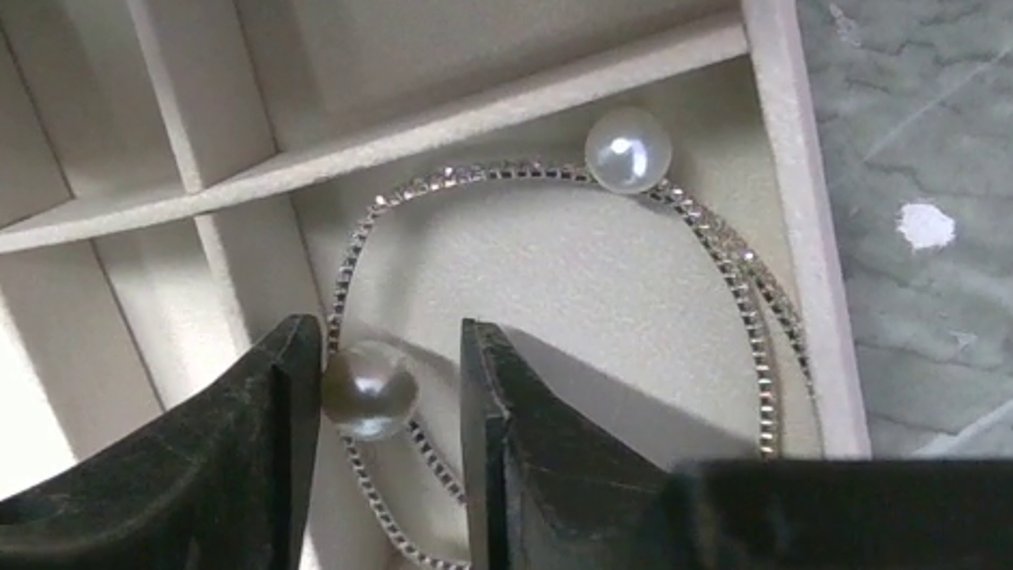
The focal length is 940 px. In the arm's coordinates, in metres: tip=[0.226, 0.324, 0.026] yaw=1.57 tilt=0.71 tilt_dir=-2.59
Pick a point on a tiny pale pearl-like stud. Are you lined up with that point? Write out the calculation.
Tiny pale pearl-like stud: pixel (626, 140)
Spot straight below the gripper: (417, 322)
Gap right in the image ~ 0.036 m
Gap up in the image ~ 0.035 m
Image right, in the arm's axes = (cos(yaw), sin(yaw)) = (cos(1.57), sin(1.57)) = (0.001, 1.000)
Image up, in the arm's axes = (-sin(yaw), cos(yaw)) = (-1.000, 0.001)
Move = gap right * image right + gap up * image up = 0.036 * (0.001, 1.000) + 0.035 * (-1.000, 0.001) = (-0.035, 0.036) m
Target = tip + move = (0.226, 0.324) + (-0.035, 0.036) = (0.191, 0.360) m
Length of the move = sqrt((-0.035)**2 + 0.036**2) = 0.050 m
Lined up (within 0.02 m)? 0.050 >= 0.02, so no
